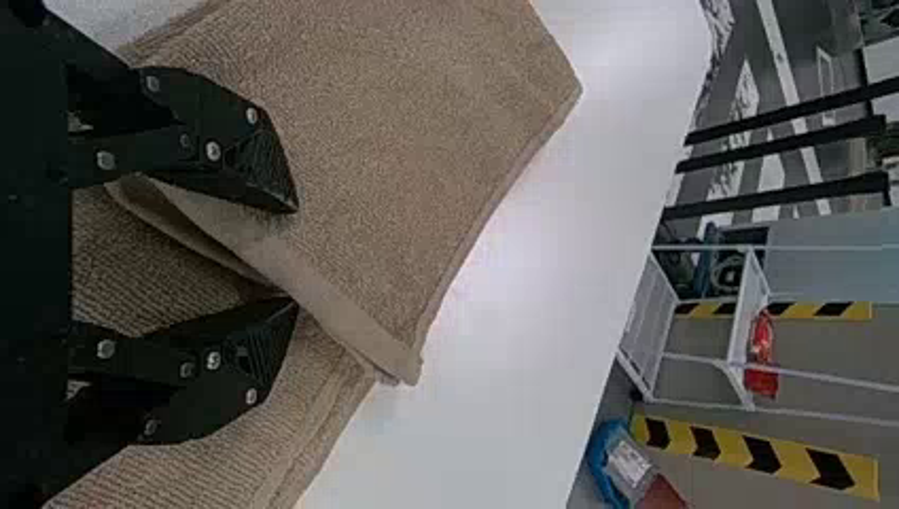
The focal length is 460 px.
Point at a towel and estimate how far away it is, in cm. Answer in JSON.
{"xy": [416, 92], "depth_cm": 25.9}
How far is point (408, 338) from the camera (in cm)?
23.6
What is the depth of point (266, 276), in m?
0.19
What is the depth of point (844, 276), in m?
1.85
